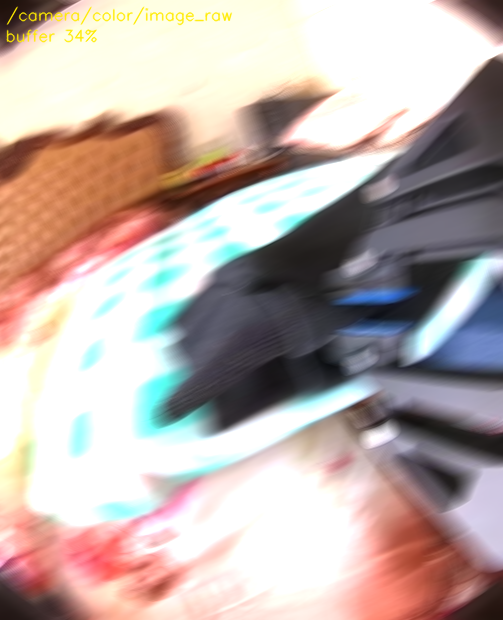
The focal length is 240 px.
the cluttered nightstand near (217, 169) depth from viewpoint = 45.7 inches
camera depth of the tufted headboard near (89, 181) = 39.6 inches
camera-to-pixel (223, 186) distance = 41.8 inches
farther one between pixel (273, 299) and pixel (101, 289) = pixel (101, 289)
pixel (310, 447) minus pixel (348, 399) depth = 3.4 inches
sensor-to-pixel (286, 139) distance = 42.1 inches
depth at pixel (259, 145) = 48.6 inches
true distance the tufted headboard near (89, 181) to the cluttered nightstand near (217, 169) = 30.7 inches
